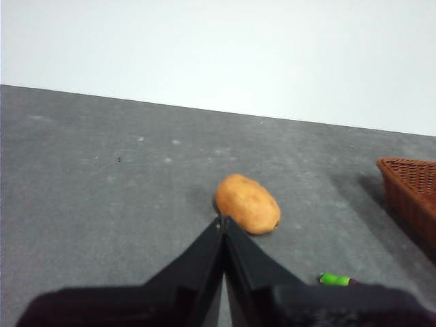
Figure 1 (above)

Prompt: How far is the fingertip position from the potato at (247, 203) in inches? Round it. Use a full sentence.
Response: The separation between the fingertips and the potato at (247, 203) measures 10 inches.

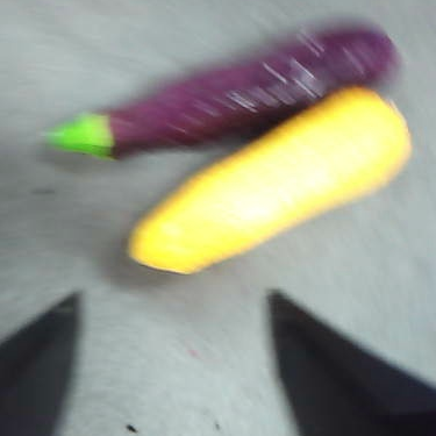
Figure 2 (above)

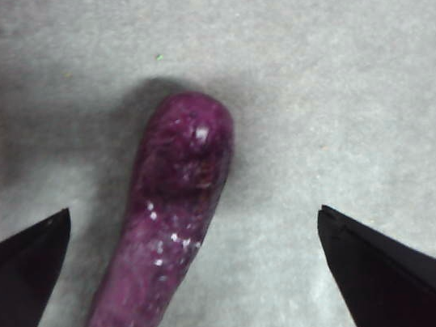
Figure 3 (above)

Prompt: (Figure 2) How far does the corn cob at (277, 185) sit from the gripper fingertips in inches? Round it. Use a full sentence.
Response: The straight-line distance between the gripper tips and the corn cob at (277, 185) is 5 inches.

